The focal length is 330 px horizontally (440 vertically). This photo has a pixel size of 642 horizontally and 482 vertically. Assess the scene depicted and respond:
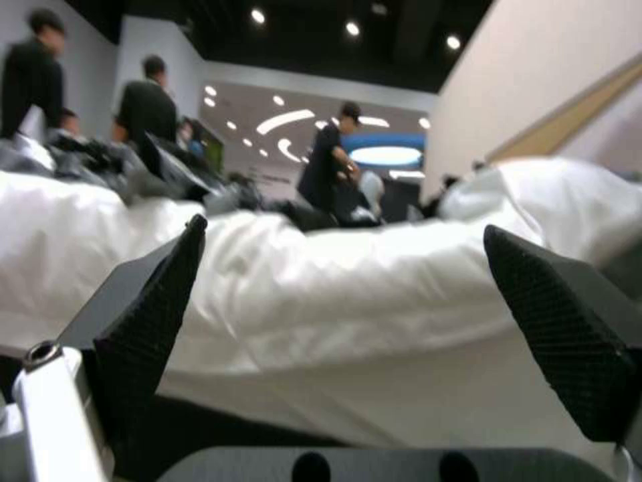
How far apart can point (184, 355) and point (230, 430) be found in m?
0.110

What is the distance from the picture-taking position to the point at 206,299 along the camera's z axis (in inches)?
17.50

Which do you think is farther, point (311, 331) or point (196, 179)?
point (196, 179)

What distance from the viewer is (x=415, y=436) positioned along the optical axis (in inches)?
17.20

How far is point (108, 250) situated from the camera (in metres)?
0.471

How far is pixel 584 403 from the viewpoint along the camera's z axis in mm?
79

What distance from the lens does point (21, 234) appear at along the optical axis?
18.83 inches

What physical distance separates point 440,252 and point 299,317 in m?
0.201

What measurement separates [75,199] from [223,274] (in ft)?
0.875

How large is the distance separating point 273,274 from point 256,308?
0.040 meters

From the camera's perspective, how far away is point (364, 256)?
442 mm

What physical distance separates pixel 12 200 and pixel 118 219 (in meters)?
0.176

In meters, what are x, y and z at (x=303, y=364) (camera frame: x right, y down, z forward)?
(-0.026, 0.121, 0.429)

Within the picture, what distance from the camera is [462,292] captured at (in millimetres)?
429

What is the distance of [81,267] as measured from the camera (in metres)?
0.462

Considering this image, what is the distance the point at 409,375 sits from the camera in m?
0.439

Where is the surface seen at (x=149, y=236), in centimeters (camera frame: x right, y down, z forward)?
(-26.0, -0.6, 48.4)

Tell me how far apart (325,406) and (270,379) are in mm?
80

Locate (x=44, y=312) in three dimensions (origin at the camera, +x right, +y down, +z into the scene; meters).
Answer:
(-0.393, 0.075, 0.453)

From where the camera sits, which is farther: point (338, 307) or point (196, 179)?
point (196, 179)
